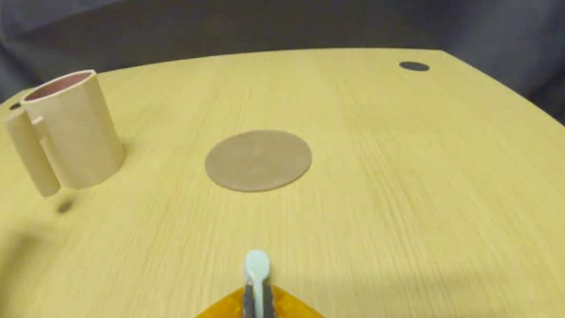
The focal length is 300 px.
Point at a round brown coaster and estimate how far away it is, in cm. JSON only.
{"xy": [258, 160], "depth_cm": 25.3}
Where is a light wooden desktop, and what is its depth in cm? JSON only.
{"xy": [430, 207], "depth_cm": 18.5}
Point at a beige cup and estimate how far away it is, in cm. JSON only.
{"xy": [74, 129], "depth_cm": 21.0}
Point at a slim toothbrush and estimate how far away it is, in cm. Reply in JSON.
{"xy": [256, 269], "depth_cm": 15.0}
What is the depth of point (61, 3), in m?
0.53
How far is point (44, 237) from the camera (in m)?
0.19
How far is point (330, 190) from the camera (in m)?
0.21
